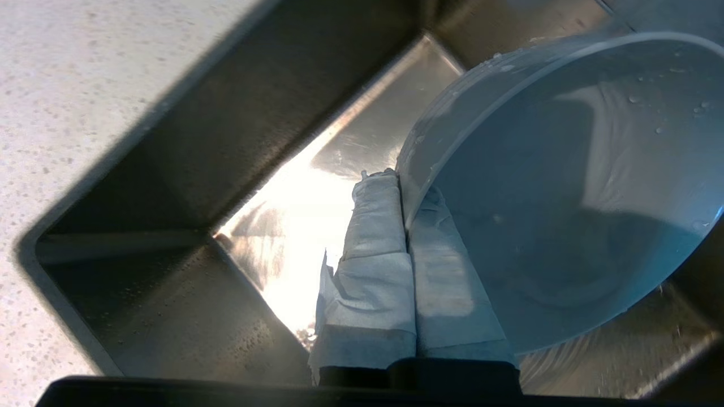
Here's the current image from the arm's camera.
How far does point (243,215) lie from the point of view of this shot? No need to be exact. Approx. 458 millimeters.
How far does point (188,79) lie from the point of view of this shot? No need to be exact. Approx. 255 millimeters.
How far does point (193,37) lie from the point of view of this shot? No need to be exact. Approx. 250 millimeters.
